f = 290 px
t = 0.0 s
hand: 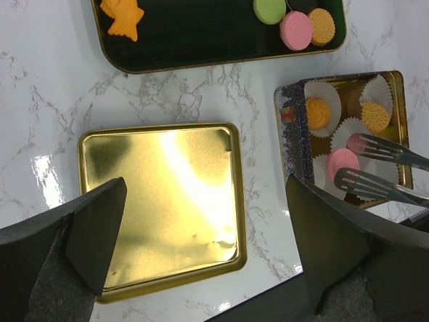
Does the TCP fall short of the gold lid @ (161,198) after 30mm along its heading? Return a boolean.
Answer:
True
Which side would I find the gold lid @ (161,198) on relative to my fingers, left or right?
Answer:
Left
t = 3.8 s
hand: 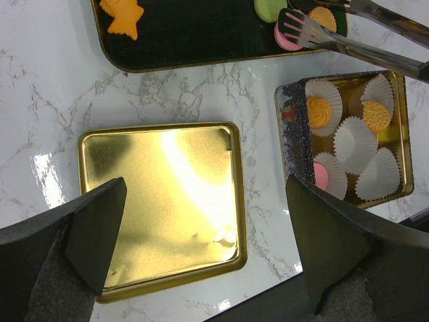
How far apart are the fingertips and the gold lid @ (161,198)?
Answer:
172mm
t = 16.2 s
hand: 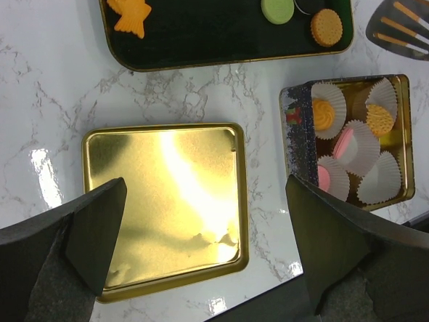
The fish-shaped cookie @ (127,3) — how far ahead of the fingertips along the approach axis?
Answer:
200mm
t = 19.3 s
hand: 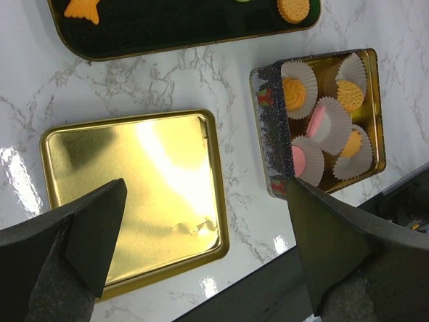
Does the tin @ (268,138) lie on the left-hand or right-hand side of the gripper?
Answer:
Right
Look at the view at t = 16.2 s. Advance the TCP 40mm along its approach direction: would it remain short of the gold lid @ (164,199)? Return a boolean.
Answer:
True
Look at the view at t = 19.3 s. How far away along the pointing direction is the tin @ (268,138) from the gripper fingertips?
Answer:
148mm
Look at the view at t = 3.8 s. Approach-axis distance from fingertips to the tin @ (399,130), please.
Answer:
186mm
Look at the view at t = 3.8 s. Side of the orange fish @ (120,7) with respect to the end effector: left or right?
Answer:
Left
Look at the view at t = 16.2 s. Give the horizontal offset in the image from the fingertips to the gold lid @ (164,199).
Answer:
45mm to the left
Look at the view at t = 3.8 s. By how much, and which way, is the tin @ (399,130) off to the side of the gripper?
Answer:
267mm to the right
